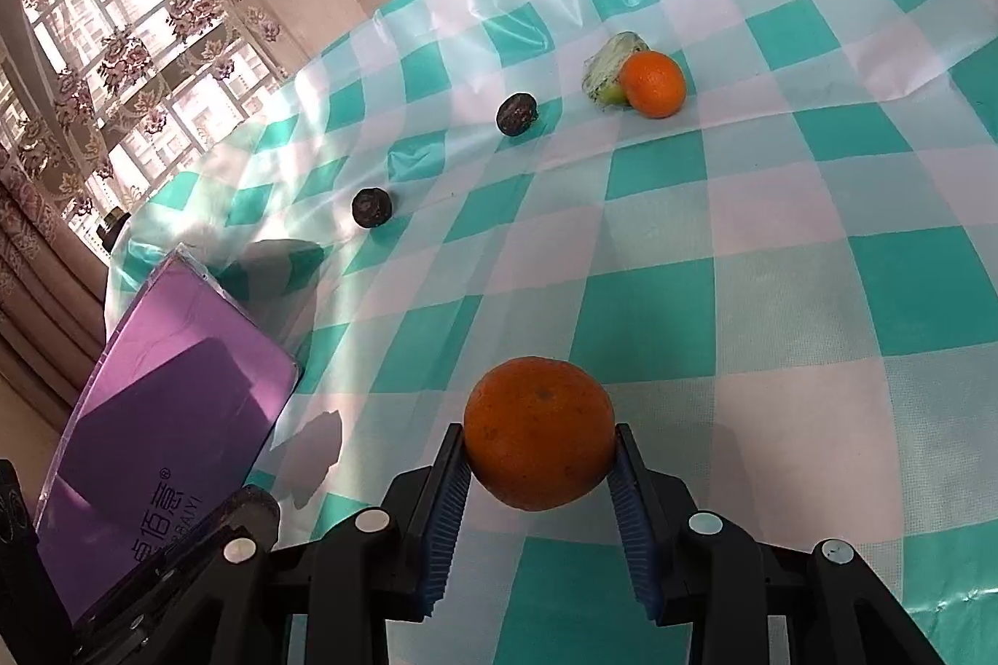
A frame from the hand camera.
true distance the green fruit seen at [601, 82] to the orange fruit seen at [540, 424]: 26.6 centimetres
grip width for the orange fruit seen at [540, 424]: 3.7 centimetres
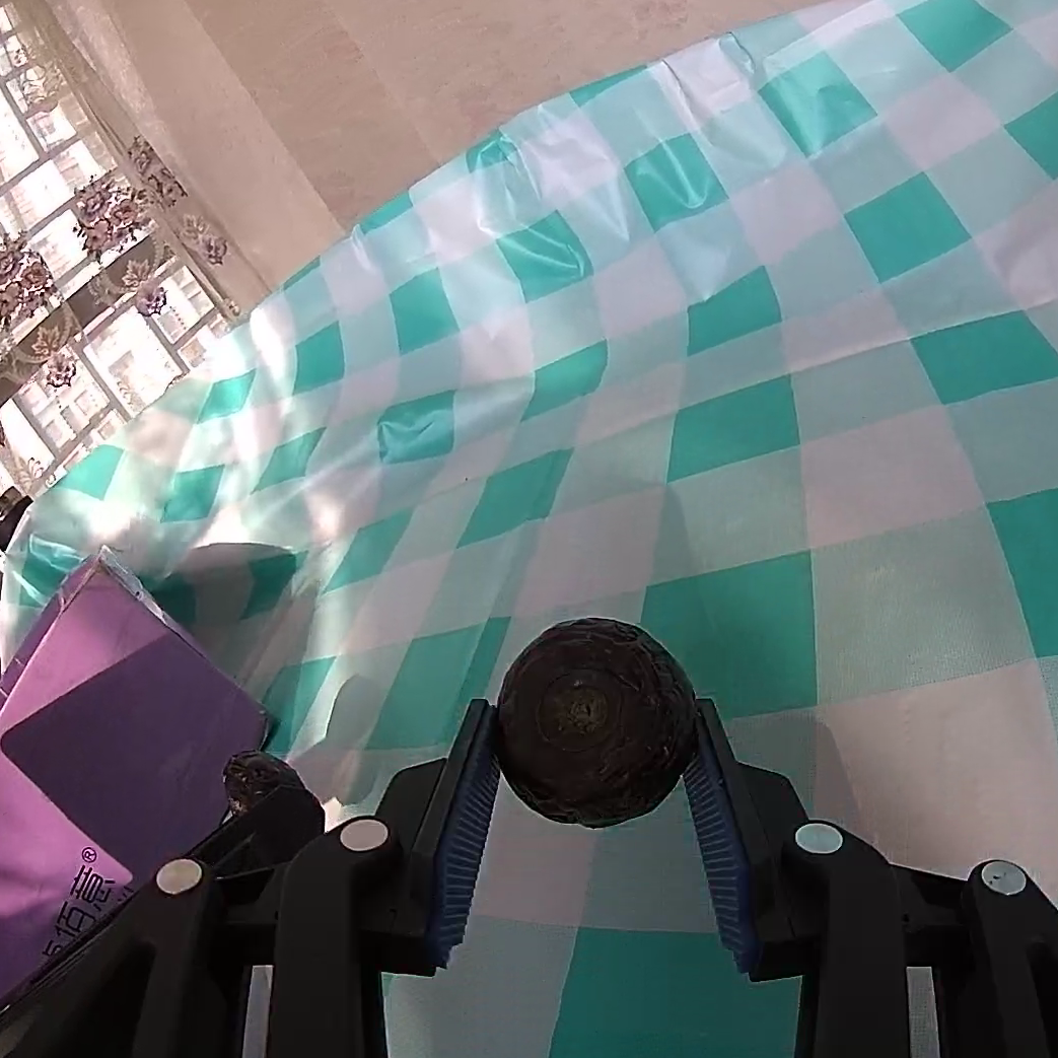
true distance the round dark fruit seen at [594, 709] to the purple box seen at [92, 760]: 23.1 centimetres
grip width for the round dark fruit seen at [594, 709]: 3.7 centimetres
